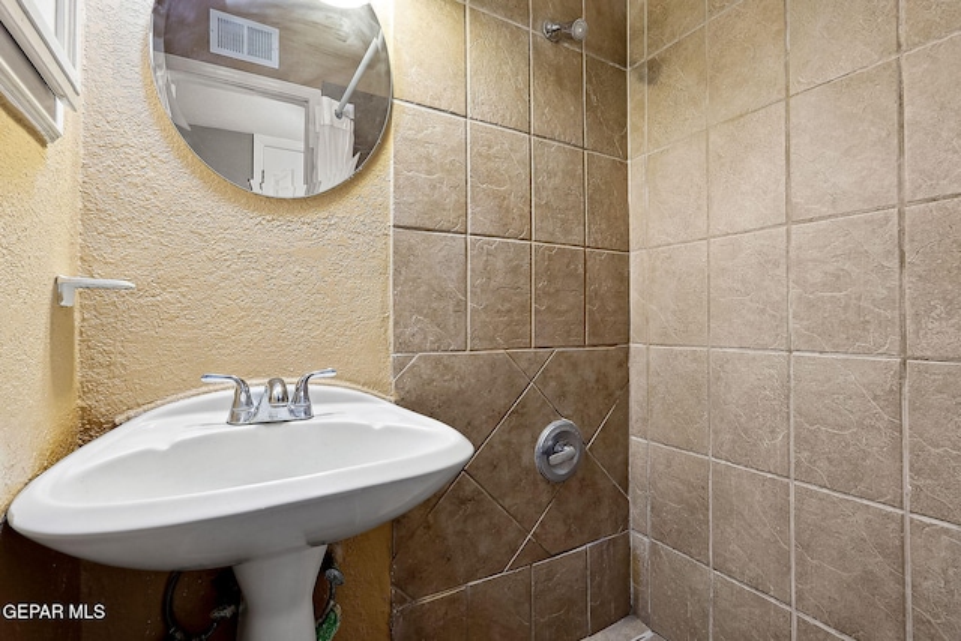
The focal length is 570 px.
Camera-to-point (198,63) range?
1) 154.4 centimeters 2) 106.6 centimeters
2) 106.6 centimeters
Let me know the depth of the chrome faucet @ (269,400).
1) 162.7 centimeters 2) 259.1 centimeters 3) 102.2 centimeters 4) 412.7 centimeters
3) 102.2 centimeters
Which one's further back, point (478,26) or point (283,362)?
1) point (283,362) 2) point (478,26)
2) point (478,26)
I need the actual distance from the chrome faucet @ (269,400) to the square wall tile @ (846,144), not the on-screen one.
1) 120.1 centimeters 2) 214.2 centimeters
1) 120.1 centimeters
Not the pixel distance, the real one: how far is point (283,362) from point (478,26)?
1) 137.1 centimeters 2) 88.4 centimeters
2) 88.4 centimeters
